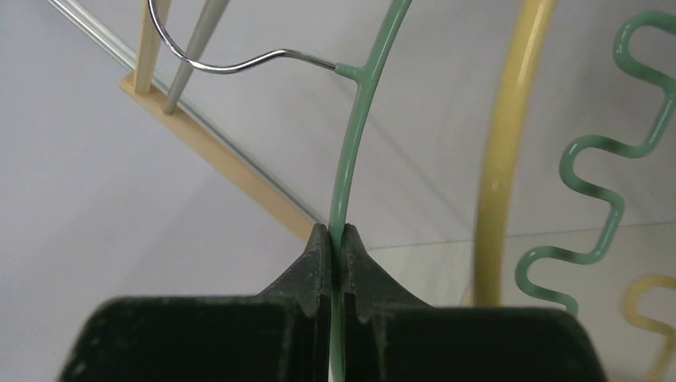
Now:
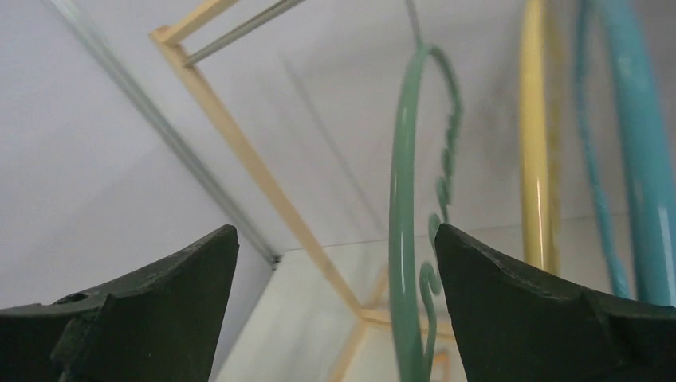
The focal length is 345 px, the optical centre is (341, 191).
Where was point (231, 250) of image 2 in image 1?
on the gripper
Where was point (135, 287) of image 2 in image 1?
on the gripper
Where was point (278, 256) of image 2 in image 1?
hidden
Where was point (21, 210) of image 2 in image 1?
[109, 247]
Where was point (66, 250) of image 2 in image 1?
[153, 277]
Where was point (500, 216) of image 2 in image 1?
[644, 213]
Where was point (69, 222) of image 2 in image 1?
[151, 251]
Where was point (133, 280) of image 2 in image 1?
on the gripper
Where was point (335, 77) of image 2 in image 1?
hidden
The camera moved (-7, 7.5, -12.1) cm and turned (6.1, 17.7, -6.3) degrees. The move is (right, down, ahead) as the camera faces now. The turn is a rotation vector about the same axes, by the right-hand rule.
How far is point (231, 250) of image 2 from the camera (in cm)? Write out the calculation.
Match in image 1: it moves with the camera, so can't triangulate
Depth by eye ≈ 13.7 cm
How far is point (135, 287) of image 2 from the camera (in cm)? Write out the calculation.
Match in image 1: it moves with the camera, so can't triangulate
Depth by eye ≈ 8.0 cm
